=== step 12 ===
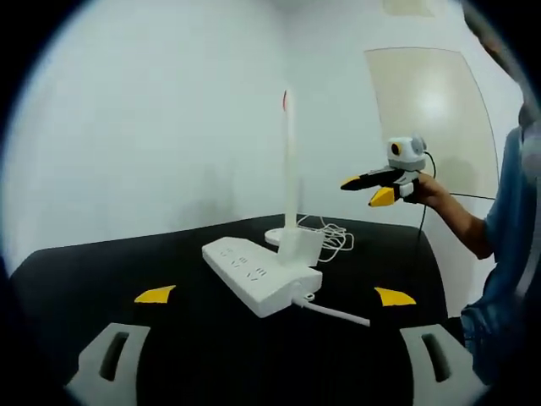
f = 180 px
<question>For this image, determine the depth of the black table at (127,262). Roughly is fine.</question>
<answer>244 mm</answer>
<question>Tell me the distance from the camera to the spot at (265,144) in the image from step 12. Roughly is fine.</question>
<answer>803 mm</answer>
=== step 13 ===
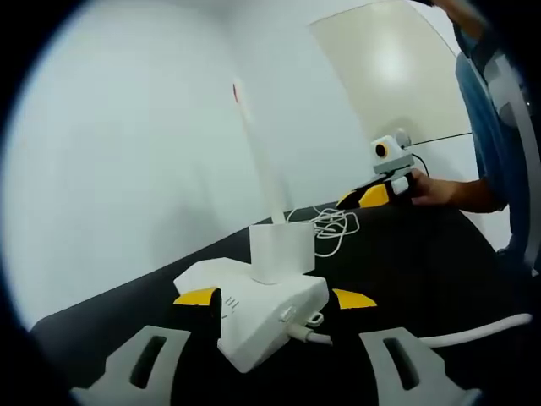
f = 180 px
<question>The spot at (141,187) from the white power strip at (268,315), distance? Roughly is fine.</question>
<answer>532 mm</answer>
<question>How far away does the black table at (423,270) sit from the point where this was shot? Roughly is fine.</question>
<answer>117 mm</answer>
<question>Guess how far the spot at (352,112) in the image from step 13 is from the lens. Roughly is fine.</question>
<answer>578 mm</answer>
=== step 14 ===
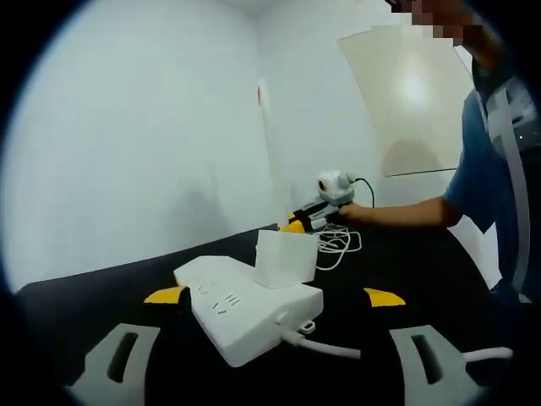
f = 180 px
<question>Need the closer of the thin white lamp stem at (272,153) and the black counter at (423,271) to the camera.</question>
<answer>the black counter</answer>
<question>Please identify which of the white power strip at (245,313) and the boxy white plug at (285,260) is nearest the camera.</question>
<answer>the white power strip</answer>
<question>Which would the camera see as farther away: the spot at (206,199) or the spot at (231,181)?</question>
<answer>the spot at (231,181)</answer>
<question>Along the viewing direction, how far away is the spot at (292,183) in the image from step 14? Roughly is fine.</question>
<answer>859 mm</answer>
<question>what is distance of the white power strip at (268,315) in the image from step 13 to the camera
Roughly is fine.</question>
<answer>98 mm</answer>
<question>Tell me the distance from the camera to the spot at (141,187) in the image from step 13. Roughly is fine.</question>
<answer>423 mm</answer>
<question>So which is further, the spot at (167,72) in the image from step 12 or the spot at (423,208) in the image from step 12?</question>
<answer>the spot at (423,208) in the image from step 12</answer>
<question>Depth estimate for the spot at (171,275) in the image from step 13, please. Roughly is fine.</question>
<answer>324 mm</answer>
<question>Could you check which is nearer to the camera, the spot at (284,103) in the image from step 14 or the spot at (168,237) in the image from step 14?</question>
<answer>the spot at (168,237) in the image from step 14</answer>
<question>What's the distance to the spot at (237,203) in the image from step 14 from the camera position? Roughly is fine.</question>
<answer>702 mm</answer>
